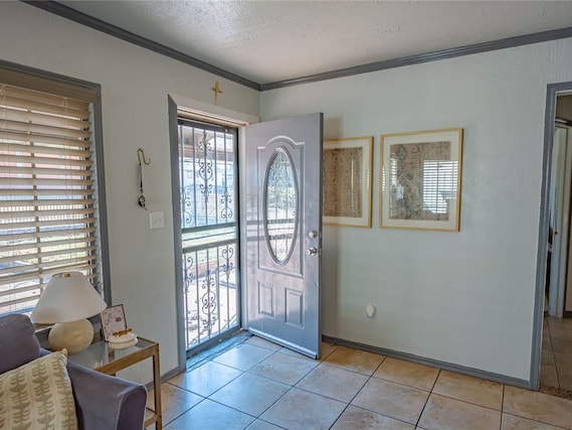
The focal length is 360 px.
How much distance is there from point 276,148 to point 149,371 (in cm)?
197

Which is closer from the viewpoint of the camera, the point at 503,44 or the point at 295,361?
the point at 503,44

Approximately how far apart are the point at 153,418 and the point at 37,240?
3.73 ft

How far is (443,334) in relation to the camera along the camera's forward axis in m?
2.73

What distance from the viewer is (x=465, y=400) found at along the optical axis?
2.34 m

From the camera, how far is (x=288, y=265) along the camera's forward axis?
10.1 ft

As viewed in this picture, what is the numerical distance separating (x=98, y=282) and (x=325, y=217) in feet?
6.02

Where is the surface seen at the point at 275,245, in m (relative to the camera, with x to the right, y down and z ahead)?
(-0.09, 0.27, 3.16)

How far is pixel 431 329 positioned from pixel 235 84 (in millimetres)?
2613

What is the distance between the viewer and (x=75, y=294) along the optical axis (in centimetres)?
173

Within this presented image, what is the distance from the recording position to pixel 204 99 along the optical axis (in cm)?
283

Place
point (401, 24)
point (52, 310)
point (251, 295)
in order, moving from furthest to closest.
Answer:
point (251, 295) → point (401, 24) → point (52, 310)

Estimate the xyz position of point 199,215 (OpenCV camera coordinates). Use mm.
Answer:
(-745, 0, 3078)

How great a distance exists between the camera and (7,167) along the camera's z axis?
1770 millimetres

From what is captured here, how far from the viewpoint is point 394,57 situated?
270 cm

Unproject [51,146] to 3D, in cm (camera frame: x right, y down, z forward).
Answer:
(-127, -37, 194)

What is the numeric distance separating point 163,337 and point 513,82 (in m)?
3.02

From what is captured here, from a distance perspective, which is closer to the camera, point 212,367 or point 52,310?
point 52,310

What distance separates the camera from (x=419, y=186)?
2724 mm

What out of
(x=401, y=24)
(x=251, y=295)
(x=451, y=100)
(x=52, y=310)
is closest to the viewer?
(x=52, y=310)

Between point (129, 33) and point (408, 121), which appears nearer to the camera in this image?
point (129, 33)

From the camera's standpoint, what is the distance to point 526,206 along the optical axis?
237 centimetres

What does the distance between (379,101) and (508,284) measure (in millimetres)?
1654
